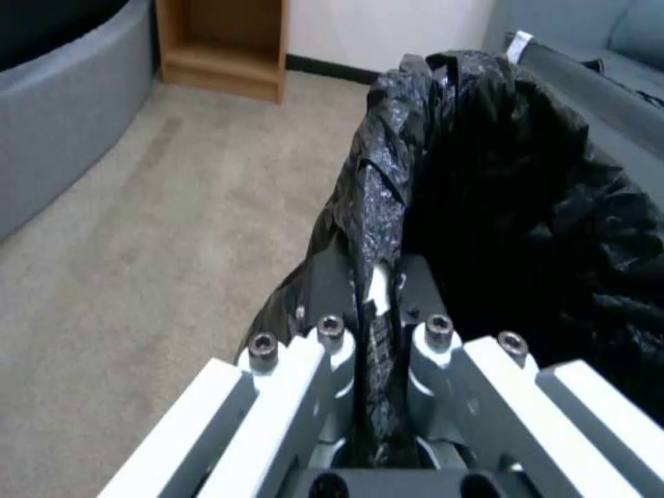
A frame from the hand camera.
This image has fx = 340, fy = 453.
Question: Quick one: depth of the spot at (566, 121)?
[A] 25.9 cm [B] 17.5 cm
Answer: B

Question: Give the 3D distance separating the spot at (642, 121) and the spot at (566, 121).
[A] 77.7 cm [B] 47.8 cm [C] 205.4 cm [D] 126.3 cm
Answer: A

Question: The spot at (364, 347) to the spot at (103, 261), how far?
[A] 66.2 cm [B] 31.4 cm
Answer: A

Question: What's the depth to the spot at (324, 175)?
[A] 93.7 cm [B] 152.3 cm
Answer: A

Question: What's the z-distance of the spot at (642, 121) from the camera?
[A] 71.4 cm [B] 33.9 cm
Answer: A

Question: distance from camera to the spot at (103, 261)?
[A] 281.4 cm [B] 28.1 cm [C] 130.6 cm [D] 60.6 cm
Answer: D

